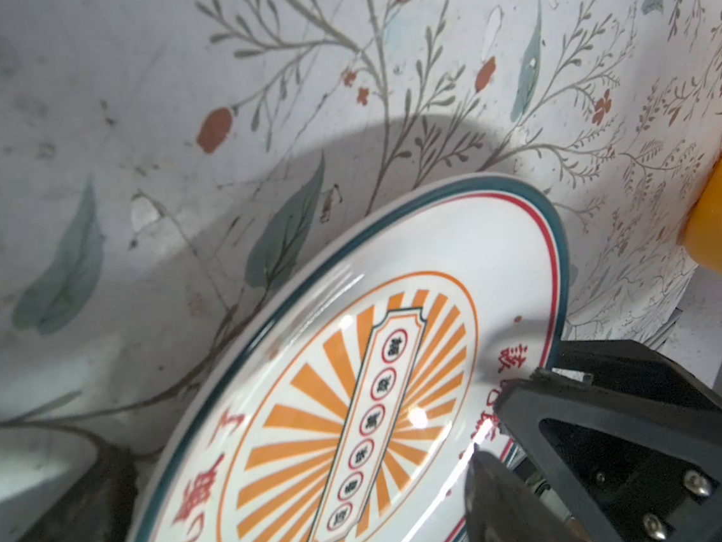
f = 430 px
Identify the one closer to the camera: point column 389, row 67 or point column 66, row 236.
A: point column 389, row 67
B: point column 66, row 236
B
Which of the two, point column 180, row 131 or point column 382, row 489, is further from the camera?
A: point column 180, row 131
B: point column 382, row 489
B
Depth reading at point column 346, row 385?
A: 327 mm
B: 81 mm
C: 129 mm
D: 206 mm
C
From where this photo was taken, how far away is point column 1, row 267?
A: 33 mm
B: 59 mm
B
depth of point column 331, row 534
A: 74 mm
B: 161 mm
B
